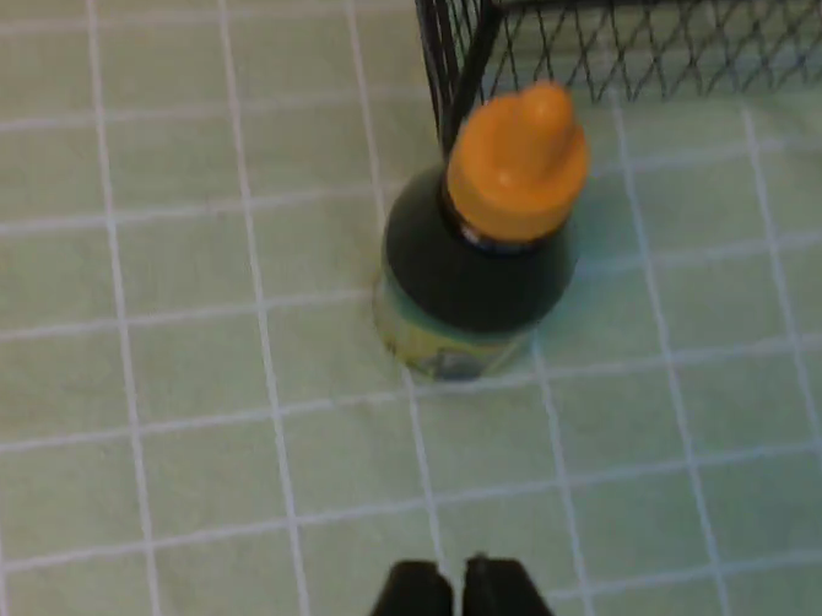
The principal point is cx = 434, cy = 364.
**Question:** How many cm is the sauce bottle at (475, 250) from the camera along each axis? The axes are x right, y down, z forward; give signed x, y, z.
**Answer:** (1.0, -2.9, 27.6)

